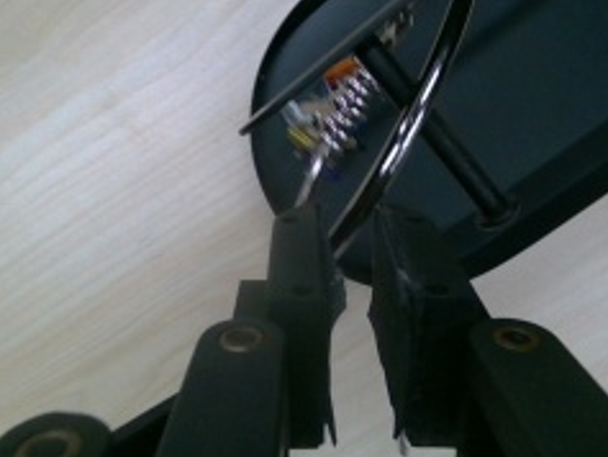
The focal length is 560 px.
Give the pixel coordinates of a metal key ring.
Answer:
[416,101]

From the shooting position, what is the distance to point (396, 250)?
9.3cm

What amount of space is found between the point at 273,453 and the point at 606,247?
28.7cm

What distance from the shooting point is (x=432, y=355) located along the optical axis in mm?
80

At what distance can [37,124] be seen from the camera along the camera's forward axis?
0.269 m

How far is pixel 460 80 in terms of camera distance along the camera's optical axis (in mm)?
270

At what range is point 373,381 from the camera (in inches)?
11.94

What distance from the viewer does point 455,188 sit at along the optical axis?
28.3cm

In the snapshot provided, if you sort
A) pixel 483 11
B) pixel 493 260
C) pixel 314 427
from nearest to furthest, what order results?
pixel 314 427 < pixel 483 11 < pixel 493 260

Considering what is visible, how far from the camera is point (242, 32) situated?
0.865 ft

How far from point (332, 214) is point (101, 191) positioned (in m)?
0.116

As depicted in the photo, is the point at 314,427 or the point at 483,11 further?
the point at 483,11

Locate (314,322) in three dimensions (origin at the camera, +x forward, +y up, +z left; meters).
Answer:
(0.081, -0.013, -0.001)

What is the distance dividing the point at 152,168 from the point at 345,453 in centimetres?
18.7

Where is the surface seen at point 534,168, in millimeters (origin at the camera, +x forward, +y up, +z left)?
(282, 31, -117)

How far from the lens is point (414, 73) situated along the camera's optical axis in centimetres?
26.9

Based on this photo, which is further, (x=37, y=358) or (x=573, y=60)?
(x=37, y=358)

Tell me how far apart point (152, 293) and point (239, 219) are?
0.060m
